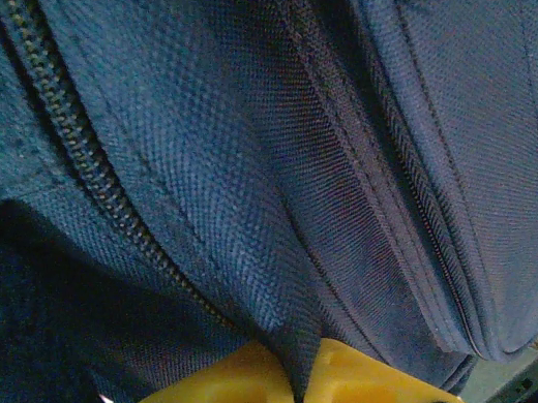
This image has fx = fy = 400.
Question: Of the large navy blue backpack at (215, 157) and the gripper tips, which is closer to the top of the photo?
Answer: The large navy blue backpack at (215, 157)

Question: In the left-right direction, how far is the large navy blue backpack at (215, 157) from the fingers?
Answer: Left 1.4 centimeters

